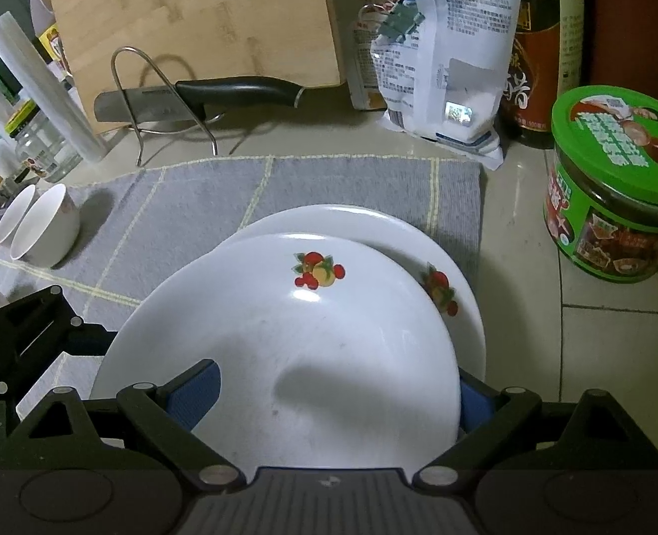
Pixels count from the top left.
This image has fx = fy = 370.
<question>Need the farther of the beige tiled counter near <593, 337> and point <85, 422> from the camera.</question>
<answer>The beige tiled counter near <593, 337>.</answer>
<question>Say which is nearer to the lens: point <105, 209> or the top plate near <303, 337>.</question>
<answer>The top plate near <303, 337>.</answer>
<question>How far do you reckon the beige tiled counter near <593, 337> is from point <105, 209>?</question>
<answer>47.9 cm.</answer>
<question>Depth estimate for point <68, 309>, please.</question>
<answer>18.3 cm.</answer>
<question>So how far away from us is point <570, 275> in this picture?</question>
<answer>18.8 cm.</answer>
<question>So how far away from us is point <292, 331> in this picture?</question>
<answer>17.0 cm.</answer>
